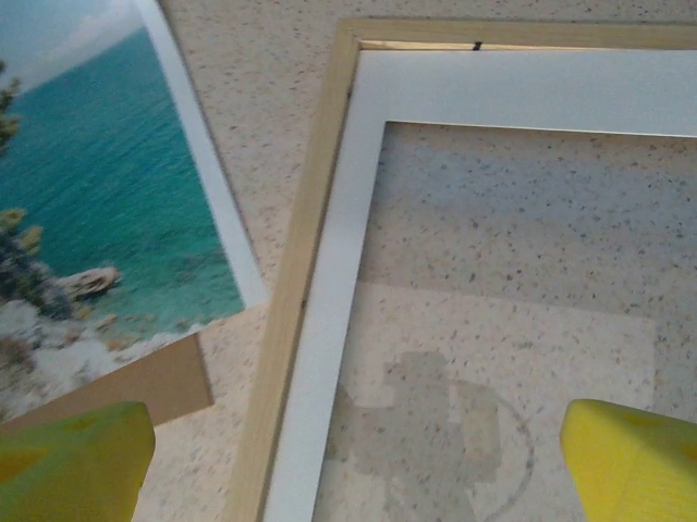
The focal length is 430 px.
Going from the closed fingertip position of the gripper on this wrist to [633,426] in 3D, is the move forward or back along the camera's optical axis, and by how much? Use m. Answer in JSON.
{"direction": "back", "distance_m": 0.018}

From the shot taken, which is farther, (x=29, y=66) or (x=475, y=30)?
(x=29, y=66)

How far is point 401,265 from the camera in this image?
255mm

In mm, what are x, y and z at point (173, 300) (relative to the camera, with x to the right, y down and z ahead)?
(-113, 23, 273)

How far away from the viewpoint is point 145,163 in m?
0.30

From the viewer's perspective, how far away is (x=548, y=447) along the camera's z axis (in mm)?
218

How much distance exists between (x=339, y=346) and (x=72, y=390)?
176mm

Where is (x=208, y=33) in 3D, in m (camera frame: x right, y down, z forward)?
(-0.109, -0.180, 0.326)

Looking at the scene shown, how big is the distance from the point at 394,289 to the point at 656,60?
212 mm

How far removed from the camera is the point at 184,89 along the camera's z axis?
313 millimetres

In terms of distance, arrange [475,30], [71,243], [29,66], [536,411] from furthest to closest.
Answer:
[29,66] > [71,243] > [475,30] > [536,411]

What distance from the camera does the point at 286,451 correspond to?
0.23m

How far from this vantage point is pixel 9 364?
28.2 cm

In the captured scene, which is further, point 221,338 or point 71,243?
point 71,243

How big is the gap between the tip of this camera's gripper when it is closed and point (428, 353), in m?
0.15

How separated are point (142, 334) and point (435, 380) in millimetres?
184

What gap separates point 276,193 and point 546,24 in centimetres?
19.7

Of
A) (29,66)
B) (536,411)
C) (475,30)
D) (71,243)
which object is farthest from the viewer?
(29,66)

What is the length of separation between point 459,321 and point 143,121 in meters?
0.27

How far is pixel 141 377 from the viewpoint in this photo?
264 mm

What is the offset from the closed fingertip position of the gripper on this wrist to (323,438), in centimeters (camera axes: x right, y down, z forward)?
(-1.6, 6.2, 14.3)

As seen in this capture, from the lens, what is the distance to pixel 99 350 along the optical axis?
10.74 inches

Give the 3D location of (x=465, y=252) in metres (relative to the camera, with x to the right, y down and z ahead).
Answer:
(0.068, -0.007, 0.250)

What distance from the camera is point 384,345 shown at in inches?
9.64

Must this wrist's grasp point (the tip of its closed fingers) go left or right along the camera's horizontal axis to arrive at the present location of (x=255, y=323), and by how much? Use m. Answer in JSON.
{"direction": "left", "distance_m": 0.060}

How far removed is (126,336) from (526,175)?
26.9 cm
